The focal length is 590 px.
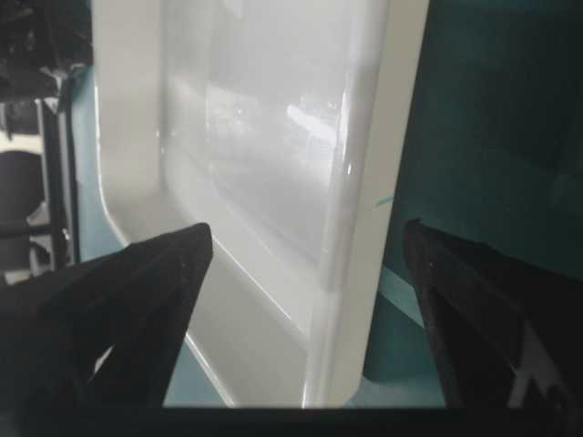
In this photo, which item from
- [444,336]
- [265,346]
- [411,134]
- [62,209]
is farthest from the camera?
[62,209]

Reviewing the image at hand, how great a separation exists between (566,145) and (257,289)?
0.186 meters

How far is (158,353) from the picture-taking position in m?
0.135

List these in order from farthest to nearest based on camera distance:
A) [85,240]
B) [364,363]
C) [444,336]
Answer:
[85,240] > [364,363] > [444,336]

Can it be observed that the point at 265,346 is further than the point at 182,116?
No

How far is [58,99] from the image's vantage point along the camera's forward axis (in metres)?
0.628

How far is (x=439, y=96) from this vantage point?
0.176 m

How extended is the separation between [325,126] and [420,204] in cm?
5.9

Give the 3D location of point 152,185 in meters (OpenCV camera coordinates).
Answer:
(-0.096, -0.030, 0.420)

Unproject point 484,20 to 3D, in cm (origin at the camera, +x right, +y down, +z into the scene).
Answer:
(5.3, -5.5, 15.8)

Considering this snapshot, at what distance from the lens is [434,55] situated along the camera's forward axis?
0.175 meters

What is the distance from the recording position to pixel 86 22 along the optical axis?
1.740 ft

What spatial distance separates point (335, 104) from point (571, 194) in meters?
0.102

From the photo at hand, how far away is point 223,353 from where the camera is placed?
0.274 m

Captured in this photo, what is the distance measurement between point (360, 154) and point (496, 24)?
0.049 m

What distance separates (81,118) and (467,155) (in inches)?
20.81

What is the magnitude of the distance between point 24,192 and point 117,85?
2076 millimetres

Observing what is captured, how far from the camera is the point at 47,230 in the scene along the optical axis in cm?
86.5

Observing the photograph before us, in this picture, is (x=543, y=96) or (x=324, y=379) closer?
(x=543, y=96)

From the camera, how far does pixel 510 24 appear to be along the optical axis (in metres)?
0.151

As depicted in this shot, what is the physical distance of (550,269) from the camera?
150 millimetres

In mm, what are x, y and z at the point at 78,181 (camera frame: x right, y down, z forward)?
(-239, -52, 677)

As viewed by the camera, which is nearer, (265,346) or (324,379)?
(324,379)
